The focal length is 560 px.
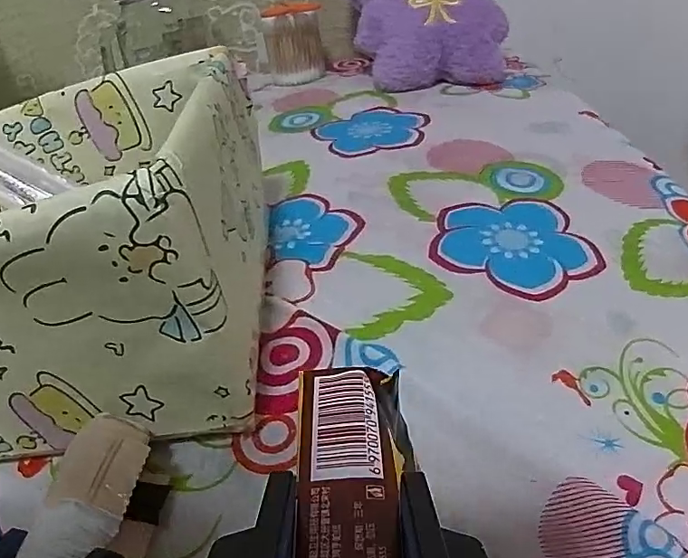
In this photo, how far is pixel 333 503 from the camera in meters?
0.099

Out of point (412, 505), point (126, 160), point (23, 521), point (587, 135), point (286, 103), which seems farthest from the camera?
point (286, 103)

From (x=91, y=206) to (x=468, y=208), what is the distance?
7.90 inches

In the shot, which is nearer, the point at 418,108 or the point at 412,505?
the point at 412,505

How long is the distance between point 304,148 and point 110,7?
34.9 centimetres

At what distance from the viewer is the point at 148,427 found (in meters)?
0.170

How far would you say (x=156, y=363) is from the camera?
15.5 centimetres

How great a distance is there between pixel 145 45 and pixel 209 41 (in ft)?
0.192

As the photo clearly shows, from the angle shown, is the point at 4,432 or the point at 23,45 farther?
the point at 23,45

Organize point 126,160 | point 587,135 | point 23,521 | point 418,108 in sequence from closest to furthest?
point 23,521
point 126,160
point 587,135
point 418,108

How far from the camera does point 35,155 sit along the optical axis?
0.827ft

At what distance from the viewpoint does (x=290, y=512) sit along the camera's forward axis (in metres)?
0.097

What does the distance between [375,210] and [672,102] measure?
1.853 feet

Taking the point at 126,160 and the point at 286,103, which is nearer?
the point at 126,160

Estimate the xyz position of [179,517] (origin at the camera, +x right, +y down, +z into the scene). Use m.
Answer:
(-0.051, 0.073, 0.155)

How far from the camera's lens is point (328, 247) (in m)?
0.266

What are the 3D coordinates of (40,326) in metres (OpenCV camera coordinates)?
(-0.086, 0.011, 0.142)

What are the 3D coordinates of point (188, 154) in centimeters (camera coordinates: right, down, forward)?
(-4.0, -3.3, 13.9)

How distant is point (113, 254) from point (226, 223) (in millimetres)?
45

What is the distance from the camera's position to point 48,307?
0.454ft

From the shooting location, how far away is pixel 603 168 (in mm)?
310

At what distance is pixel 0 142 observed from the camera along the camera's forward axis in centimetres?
24.5

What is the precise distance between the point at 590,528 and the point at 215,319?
121 mm
